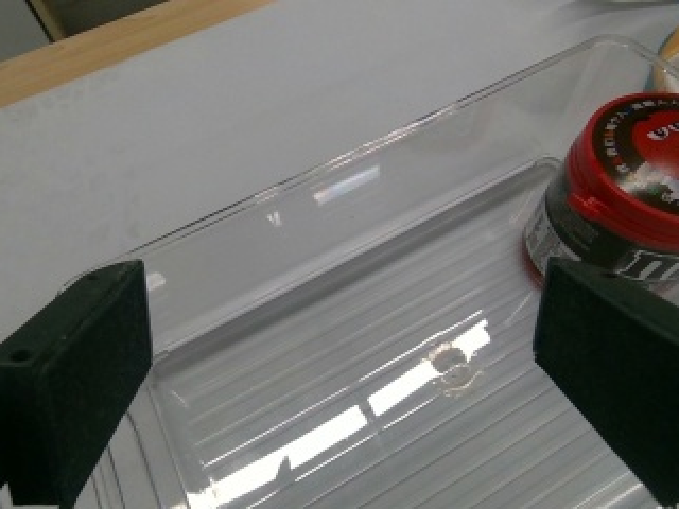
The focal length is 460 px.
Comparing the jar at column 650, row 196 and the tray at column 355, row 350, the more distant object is the tray.
